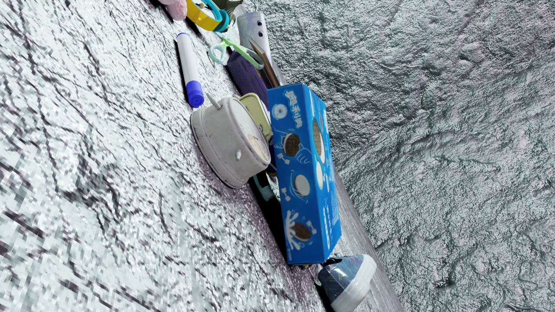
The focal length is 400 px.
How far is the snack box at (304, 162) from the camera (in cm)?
60.4
